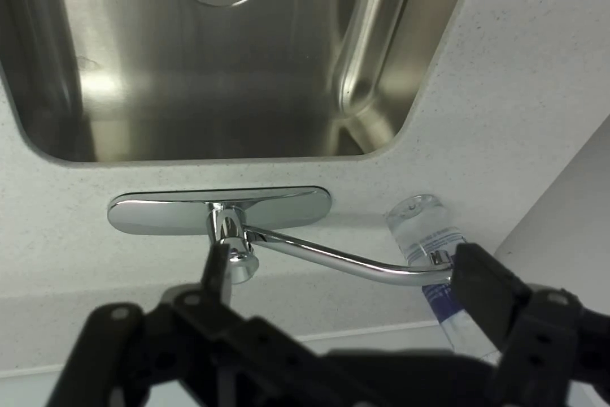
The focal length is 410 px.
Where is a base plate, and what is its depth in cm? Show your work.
Pixel: (151, 212)
Endpoints: (107, 216), (329, 207)
Span in the image = √((329 − 107)² + (216 − 207)²) = 222 px
Real span ≈ 25.9 cm
Depth = focal length × real span ÷ span in the image = 410 × 25.9 ÷ 222 = 47.8 cm
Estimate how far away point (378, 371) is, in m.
0.090
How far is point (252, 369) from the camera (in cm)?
8.5
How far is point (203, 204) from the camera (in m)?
0.462
